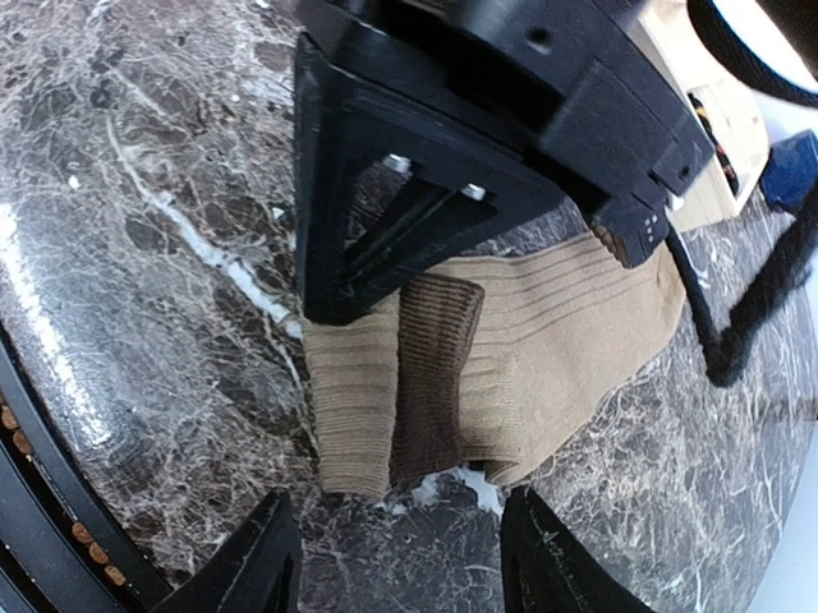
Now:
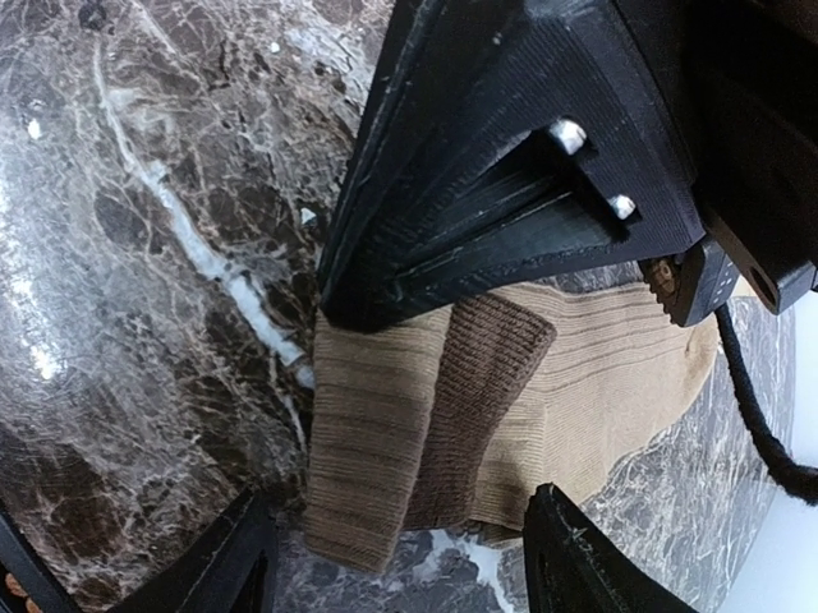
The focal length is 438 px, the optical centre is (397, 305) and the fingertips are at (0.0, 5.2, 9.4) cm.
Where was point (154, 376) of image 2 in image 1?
[180, 340]
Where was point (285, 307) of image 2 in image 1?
[270, 279]
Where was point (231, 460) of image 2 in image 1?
[244, 399]
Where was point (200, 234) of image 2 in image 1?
[202, 236]
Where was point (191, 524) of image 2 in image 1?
[217, 455]
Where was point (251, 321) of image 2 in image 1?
[246, 292]
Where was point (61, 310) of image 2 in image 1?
[110, 302]
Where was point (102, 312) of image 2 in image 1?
[139, 299]
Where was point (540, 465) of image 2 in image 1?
[516, 405]
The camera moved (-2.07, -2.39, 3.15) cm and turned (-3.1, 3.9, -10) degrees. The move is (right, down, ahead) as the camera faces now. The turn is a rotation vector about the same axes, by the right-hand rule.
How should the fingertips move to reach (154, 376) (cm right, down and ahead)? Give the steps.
Match in image 1: (180, 340)
Lens distortion: too large to triangulate
Depth by eye ~ 8.6 cm
Right of the camera ~ -5.4 cm
Down from the camera ~ 1.6 cm
Offset = (right, down, depth) - fingertips = (-5.4, 1.6, 8.6) - (0.0, 5.2, 9.4) = (-5.4, -3.6, -0.8) cm
If I closed now, would that point be between the fingertips? no
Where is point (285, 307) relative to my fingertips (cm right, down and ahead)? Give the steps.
Match in image 1: (270, 279)
Lens distortion: small
Without the rotation = (270, 279) rotated by (3.1, -3.9, 10) degrees = (245, 229)
Disparity in y = 229 - 307 = -78 px
Pixels from centre = 229 - 305 = -76 px
Depth = (focal length * move down - pixels from centre * move ahead) / disparity = (438 * (-2.39) - (-76) * 3.15) / (-78) = (-1046.82 - (-239.4)) / (-78) = -807.42 / (-78) = 10.4 cm
Right of the camera = (x - centre x) * depth / focal length = (285 - 397) * 10.4 / 438 = -2.7 cm
Down from the camera = (y - centre y) * depth / focal length = (307 - 305) * 10.4 / 438 = 0.0 cm
Offset = (right, down, depth) - fingertips = (-2.7, 0.0, 10.4) - (0.0, 5.2, 9.4) = (-2.7, -5.2, 1.0) cm
If I closed now, would that point be between the fingertips? no
